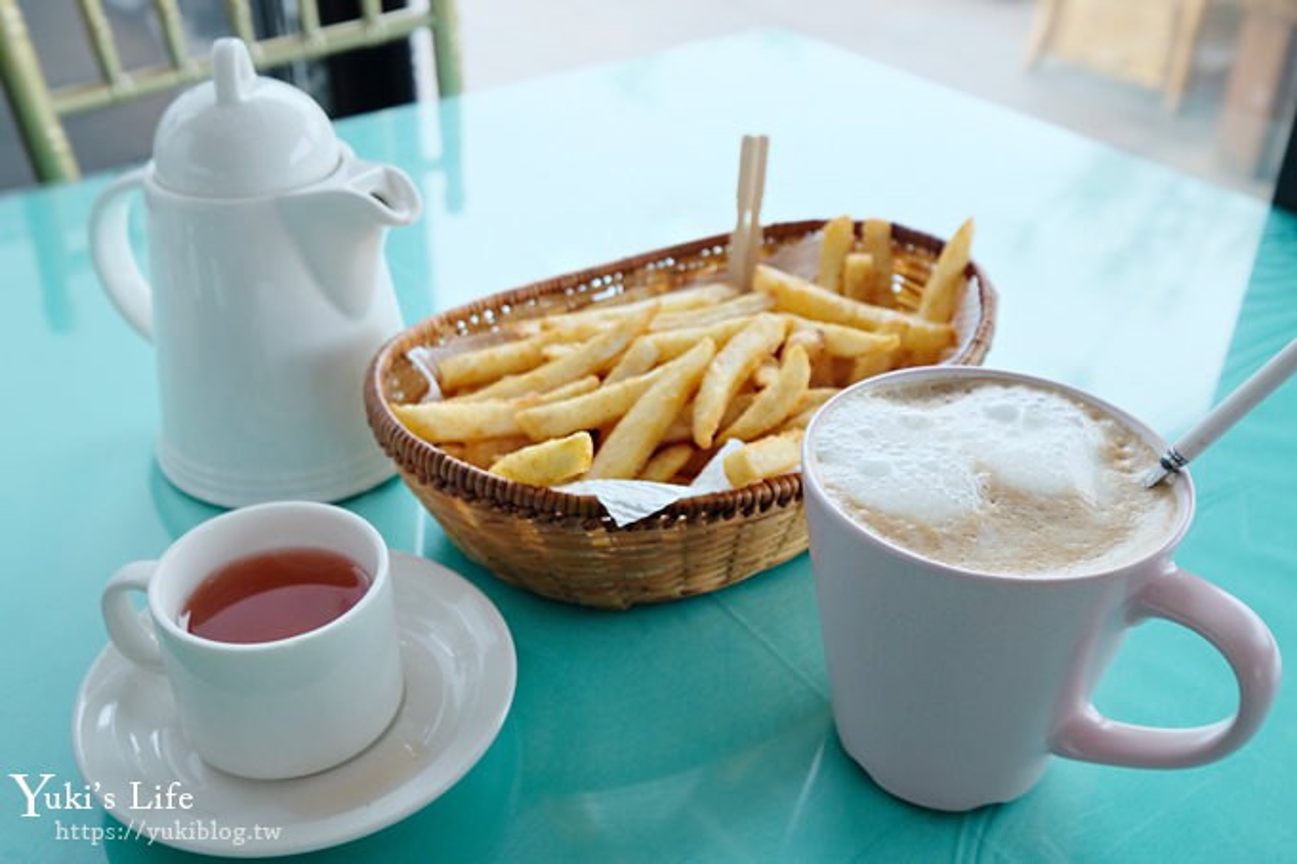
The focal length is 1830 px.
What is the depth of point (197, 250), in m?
0.644
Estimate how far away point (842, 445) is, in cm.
54.4
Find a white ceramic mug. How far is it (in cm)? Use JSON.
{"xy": [1006, 649], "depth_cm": 50.0}
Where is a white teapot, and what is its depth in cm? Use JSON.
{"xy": [258, 287], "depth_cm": 64.8}
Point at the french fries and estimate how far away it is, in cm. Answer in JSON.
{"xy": [695, 370], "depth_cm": 63.2}
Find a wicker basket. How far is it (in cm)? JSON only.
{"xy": [582, 525], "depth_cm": 57.9}
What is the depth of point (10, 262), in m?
0.861
